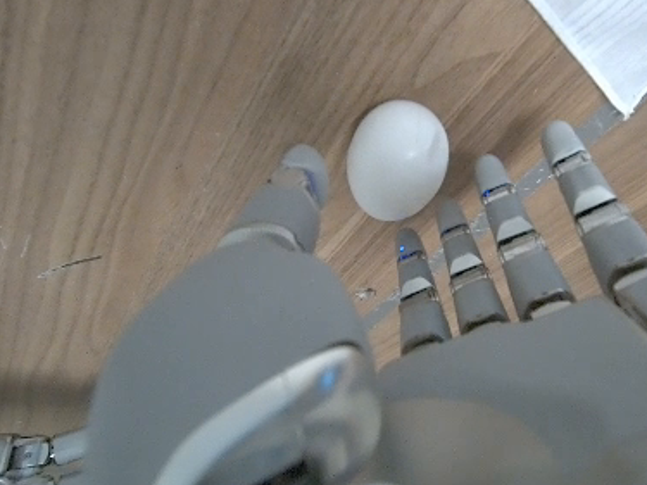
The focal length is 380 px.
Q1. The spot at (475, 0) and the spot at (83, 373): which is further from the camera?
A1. the spot at (83, 373)

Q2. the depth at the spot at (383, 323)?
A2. roughly 32.6 cm

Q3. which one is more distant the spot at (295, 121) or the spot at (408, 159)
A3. the spot at (295, 121)

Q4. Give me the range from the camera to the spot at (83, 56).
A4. roughly 15.6 cm

